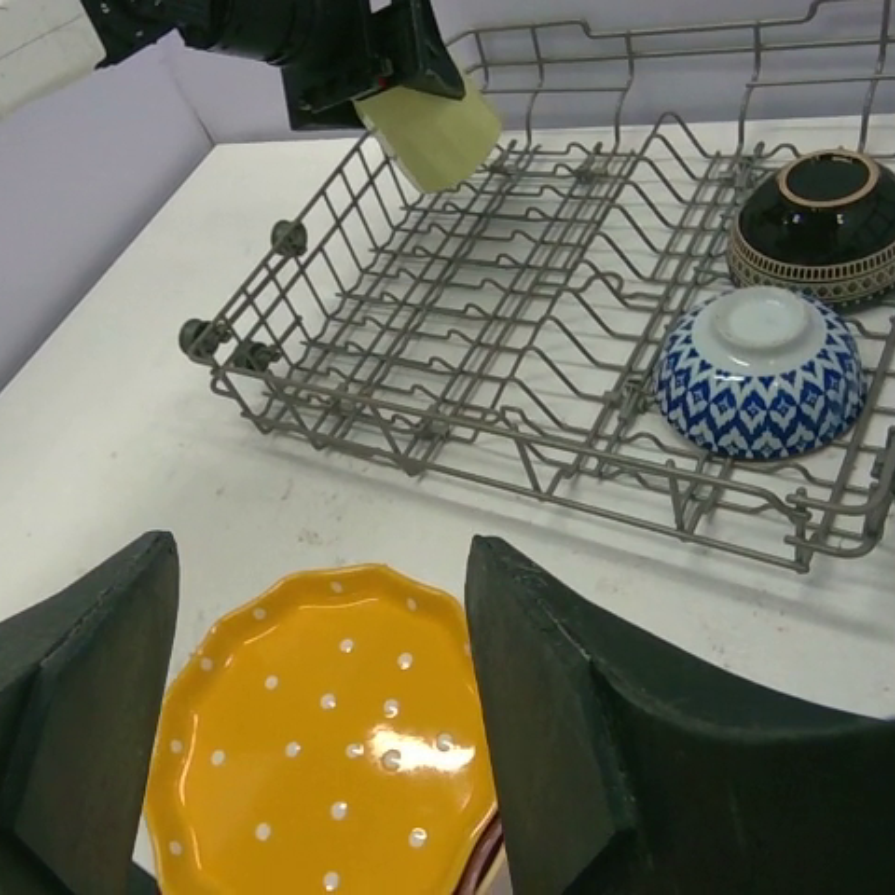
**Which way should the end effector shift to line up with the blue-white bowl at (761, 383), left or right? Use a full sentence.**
Horizontally, the blue-white bowl is offset from the gripper to the right.

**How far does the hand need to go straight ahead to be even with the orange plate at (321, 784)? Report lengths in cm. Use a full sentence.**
Along where the gripper points, the separation between its tips and the orange plate is 4.6cm.

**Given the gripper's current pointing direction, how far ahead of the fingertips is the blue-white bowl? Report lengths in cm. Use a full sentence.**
The fingertips would draw level with the blue-white bowl after a forward move of 22.6cm.

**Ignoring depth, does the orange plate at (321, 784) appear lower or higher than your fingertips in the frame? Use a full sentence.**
The orange plate at (321, 784) is lower in the frame.

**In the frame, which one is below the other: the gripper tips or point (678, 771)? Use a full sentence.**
In the frame, point (678, 771) is below the gripper tips.

